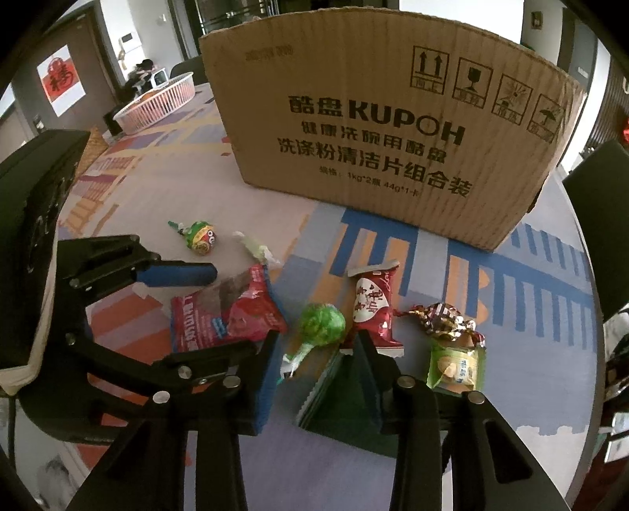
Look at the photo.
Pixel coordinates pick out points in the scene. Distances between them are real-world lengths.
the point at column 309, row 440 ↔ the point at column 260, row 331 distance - 0.070 meters
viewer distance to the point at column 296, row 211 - 0.196 meters
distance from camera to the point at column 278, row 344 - 0.105 meters
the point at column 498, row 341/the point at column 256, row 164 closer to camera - the point at column 498, row 341
